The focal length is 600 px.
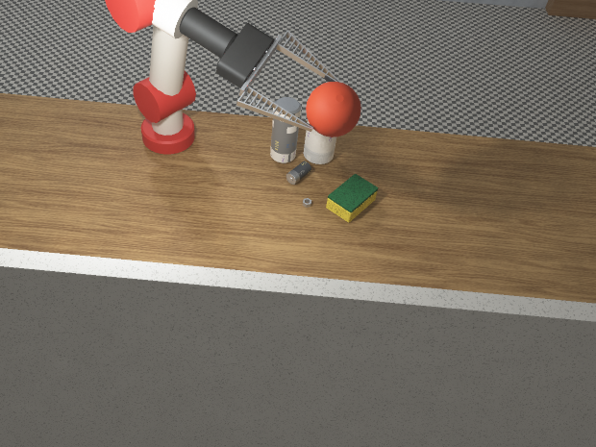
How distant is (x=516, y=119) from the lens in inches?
106.43

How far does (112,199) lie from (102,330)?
582mm

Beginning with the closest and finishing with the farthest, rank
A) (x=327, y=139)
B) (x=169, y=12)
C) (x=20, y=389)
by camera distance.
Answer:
(x=20, y=389) < (x=169, y=12) < (x=327, y=139)

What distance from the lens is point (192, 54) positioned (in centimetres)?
283.4

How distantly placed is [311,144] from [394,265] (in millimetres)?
301

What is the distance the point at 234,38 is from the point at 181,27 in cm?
7.9

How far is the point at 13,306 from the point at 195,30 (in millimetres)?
476

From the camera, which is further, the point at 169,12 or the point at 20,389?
the point at 169,12

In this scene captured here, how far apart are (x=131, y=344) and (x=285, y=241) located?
1.705 ft

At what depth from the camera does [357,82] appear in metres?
2.79

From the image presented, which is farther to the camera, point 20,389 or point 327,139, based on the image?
point 327,139

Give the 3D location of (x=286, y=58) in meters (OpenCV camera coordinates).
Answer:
(-0.053, -0.792, 2.876)

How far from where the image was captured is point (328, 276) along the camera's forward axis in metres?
1.06

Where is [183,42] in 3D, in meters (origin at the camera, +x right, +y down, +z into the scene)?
(-0.201, -0.316, 1.042)

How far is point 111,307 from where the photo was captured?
22.14 inches

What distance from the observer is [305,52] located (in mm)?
898

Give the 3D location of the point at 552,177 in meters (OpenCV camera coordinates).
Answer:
(0.532, -0.097, 1.284)

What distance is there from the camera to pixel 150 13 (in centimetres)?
84.6

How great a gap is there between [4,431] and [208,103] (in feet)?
6.44

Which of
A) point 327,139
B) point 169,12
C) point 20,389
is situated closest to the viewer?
point 20,389

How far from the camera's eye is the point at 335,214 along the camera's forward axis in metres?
1.16

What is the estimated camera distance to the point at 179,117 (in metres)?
1.20
